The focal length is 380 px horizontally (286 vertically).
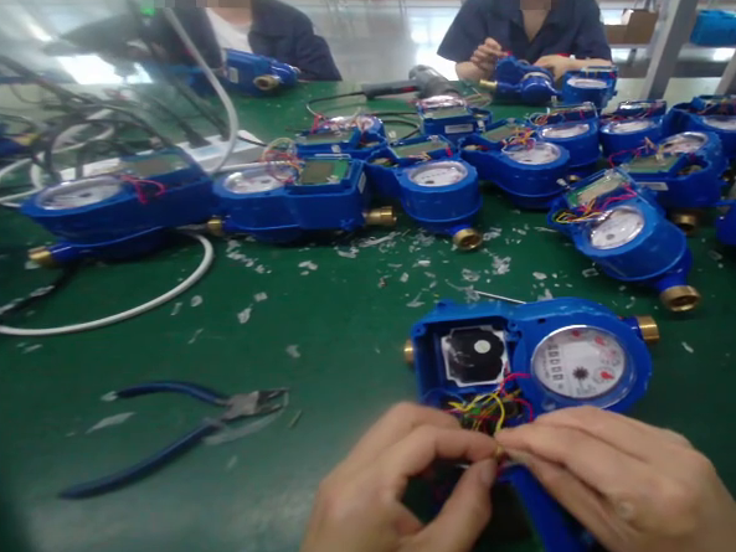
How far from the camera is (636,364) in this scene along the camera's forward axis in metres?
0.214

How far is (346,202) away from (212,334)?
0.192 m

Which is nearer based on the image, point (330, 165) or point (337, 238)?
point (330, 165)

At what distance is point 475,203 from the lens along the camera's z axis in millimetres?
409

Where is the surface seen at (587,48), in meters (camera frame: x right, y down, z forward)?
(0.570, -0.836, 0.807)

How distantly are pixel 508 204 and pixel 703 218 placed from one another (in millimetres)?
247

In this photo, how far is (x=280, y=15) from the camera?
104.5 centimetres

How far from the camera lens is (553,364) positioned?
0.241 m

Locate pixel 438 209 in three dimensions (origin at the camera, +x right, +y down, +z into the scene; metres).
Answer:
(0.069, -0.091, 0.399)

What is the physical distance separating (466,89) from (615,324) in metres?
0.902

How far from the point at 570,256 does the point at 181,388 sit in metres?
0.370

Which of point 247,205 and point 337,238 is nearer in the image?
point 247,205

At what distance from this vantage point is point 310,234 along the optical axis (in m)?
0.508

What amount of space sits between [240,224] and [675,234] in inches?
17.31

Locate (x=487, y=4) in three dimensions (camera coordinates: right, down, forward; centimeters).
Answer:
(27.1, -94.1, 80.9)

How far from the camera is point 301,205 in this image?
41.9 cm

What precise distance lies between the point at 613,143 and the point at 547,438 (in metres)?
0.456

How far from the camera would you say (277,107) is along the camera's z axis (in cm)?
89.8

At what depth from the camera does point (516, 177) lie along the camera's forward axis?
39.4 cm

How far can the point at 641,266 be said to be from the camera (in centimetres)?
28.6
